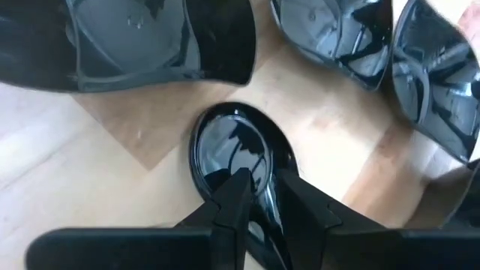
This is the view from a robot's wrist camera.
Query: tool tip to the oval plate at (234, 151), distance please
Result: 1.9 centimetres
